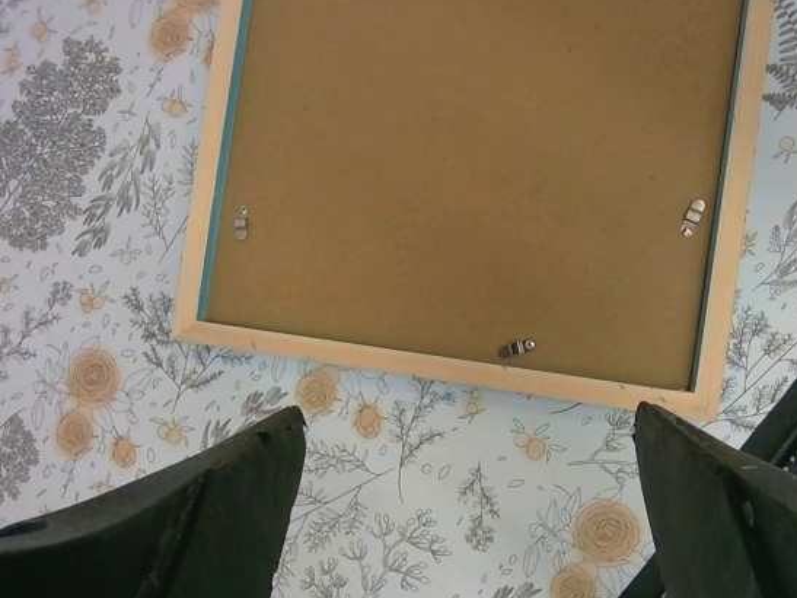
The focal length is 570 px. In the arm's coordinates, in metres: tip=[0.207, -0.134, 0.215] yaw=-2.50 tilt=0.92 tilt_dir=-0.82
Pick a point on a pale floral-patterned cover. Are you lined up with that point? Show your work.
Pale floral-patterned cover: pixel (468, 533)
Going straight down, the gripper lands at: (517, 394)
Offset right in the picture ≈ -0.032 m
Offset up in the picture ≈ -0.088 m
Picture right, in the arm's axes = (cos(yaw), sin(yaw)) = (cos(-2.50), sin(-2.50)) = (-0.801, -0.598)
Picture up, in the arm's axes = (-sin(yaw), cos(yaw)) = (0.598, -0.801)
Move = offset right · picture right + offset up · picture up = -0.032 · (-0.801, -0.598) + (-0.088) · (0.598, -0.801) = (-0.027, 0.090) m
New position = tip + move = (0.207, -0.134) + (-0.027, 0.090) = (0.180, -0.044) m
Distance to move = √((-0.027)² + 0.090²) = 0.094 m
Lined up (within 0.02 m)? 0.094 ≥ 0.02, so no
